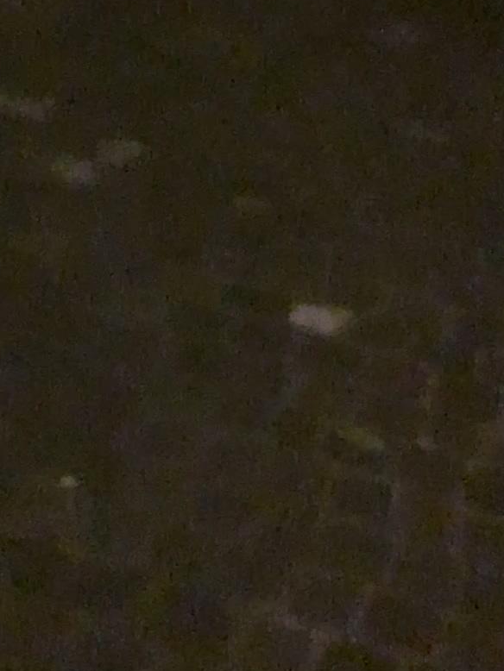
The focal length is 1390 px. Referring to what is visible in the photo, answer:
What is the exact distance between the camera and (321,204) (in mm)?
2731

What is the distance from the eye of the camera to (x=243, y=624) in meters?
1.79

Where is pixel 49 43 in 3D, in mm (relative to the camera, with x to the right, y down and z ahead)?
(-492, -709, 3317)

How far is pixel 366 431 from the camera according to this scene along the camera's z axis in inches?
84.8

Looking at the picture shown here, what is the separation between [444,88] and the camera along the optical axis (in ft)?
10.9

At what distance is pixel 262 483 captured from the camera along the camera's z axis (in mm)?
2020

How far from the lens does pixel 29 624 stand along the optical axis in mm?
1742

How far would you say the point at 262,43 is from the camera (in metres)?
3.44

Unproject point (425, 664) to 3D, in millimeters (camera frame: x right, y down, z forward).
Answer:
(208, 395, 1779)

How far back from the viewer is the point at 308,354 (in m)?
2.30

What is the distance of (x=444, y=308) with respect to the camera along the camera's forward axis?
8.10 feet
